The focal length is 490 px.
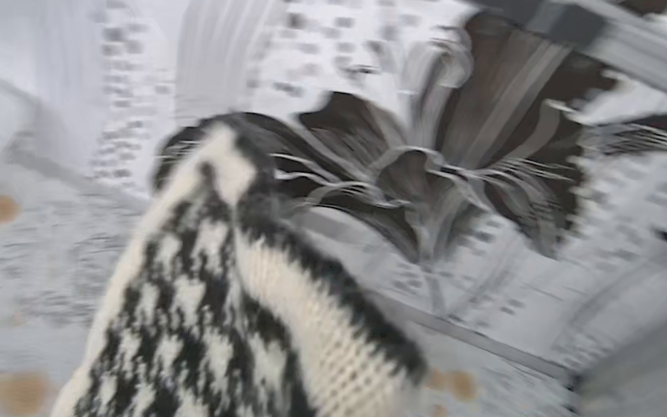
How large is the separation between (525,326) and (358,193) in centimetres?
30.7

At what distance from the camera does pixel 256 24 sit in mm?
477

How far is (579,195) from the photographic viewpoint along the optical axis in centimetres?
54.4

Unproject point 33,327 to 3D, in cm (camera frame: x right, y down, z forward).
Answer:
(-32.6, 12.0, 51.6)

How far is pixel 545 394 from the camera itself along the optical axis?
68.9 cm

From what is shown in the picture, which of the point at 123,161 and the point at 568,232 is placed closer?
the point at 568,232

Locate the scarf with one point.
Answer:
(176,404)

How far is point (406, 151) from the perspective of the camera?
1.795 ft

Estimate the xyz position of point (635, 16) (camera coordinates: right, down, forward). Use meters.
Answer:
(0.240, -0.144, 0.402)

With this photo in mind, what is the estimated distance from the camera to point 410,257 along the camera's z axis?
656 millimetres

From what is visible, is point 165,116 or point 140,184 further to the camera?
point 140,184

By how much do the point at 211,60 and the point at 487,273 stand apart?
0.422 metres

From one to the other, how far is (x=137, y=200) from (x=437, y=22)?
44.1 cm

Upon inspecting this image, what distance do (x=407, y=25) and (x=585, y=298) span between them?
16.18 inches

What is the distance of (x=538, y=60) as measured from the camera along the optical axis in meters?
0.448

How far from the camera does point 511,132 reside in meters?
0.505

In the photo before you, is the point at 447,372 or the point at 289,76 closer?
the point at 289,76

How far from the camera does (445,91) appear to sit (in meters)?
0.488
